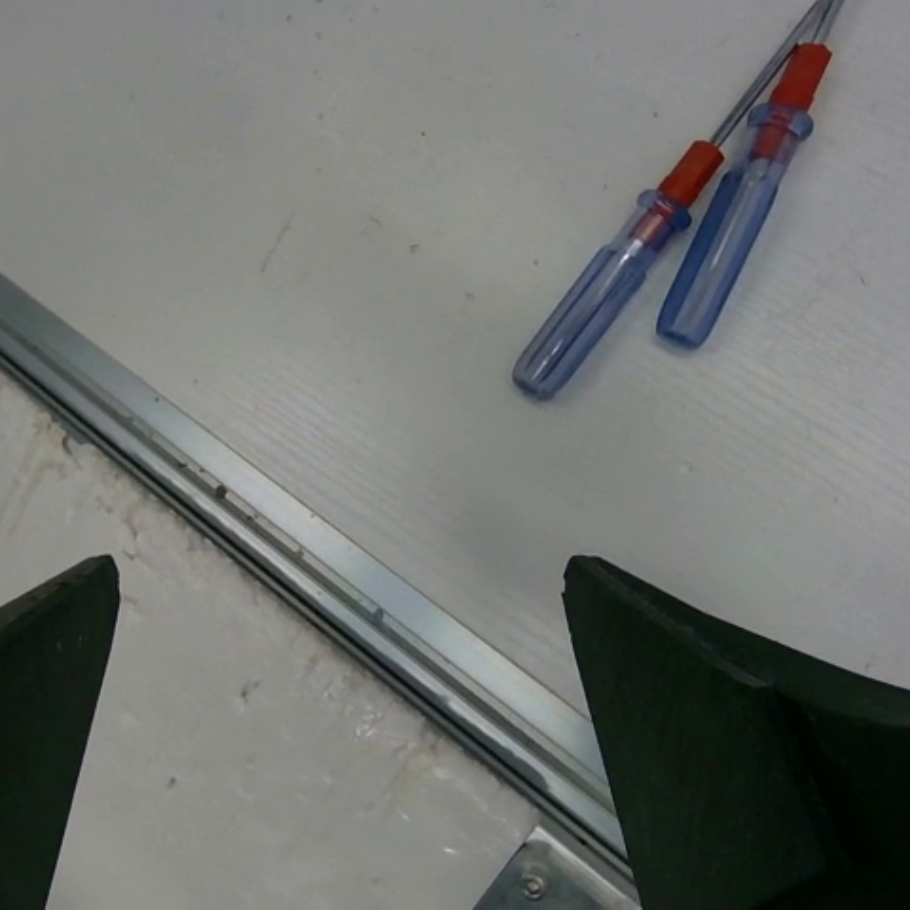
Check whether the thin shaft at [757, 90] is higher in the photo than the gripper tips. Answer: yes
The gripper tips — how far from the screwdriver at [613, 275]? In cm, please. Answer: approx. 17.0 centimetres
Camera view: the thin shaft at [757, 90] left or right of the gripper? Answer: right
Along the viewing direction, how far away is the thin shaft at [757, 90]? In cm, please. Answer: approx. 25.1 centimetres
